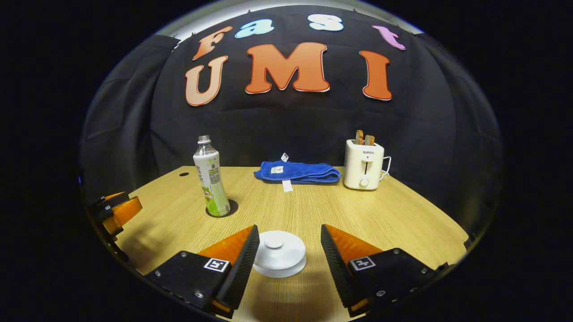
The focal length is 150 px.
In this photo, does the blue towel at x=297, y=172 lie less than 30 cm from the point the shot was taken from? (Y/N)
N
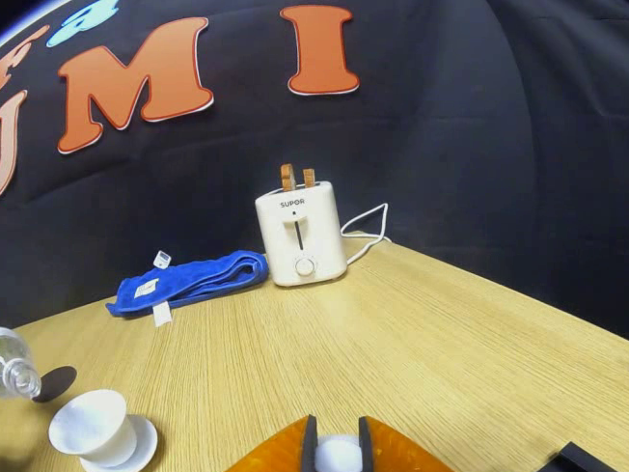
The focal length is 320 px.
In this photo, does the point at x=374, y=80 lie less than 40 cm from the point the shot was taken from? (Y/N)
N
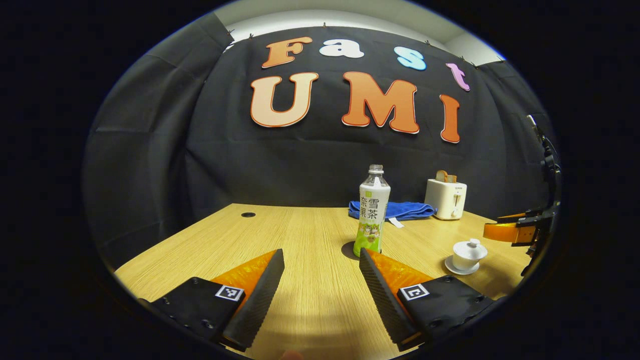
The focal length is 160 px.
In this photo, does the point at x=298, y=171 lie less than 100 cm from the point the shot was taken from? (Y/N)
Y
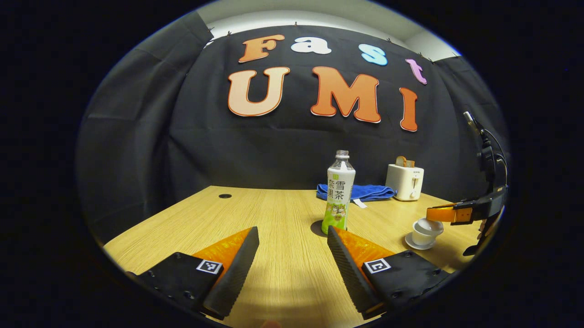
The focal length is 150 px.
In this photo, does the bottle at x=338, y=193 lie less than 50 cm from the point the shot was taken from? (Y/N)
Y
